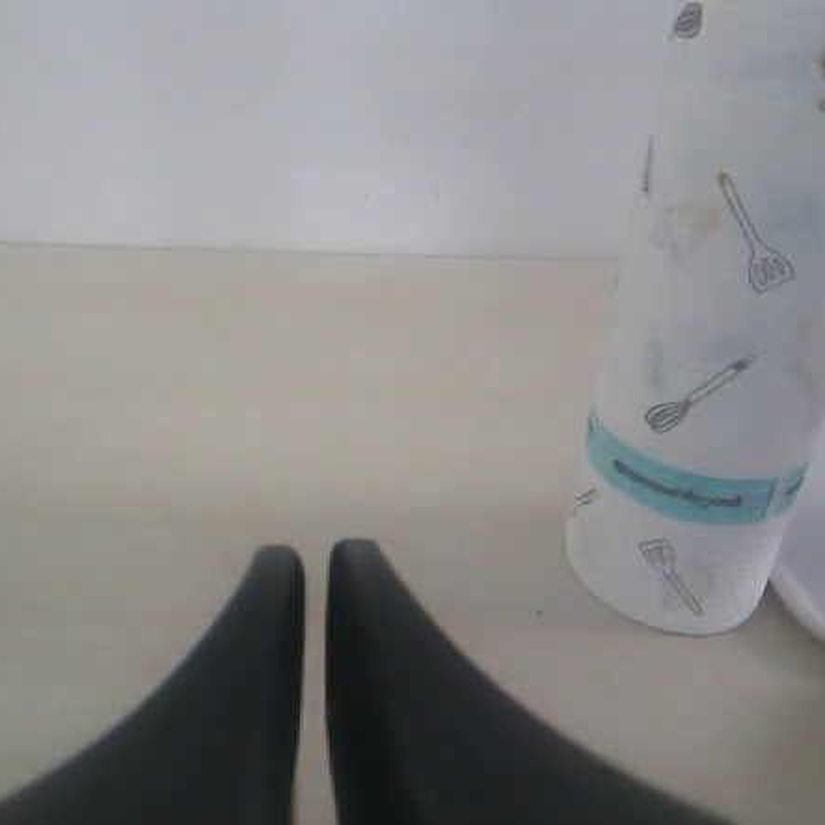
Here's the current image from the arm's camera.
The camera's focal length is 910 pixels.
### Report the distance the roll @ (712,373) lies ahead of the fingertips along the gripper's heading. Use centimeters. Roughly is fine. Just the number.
20

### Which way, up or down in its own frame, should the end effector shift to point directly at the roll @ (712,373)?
down

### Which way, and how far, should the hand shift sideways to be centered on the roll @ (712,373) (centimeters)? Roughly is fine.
right by 13

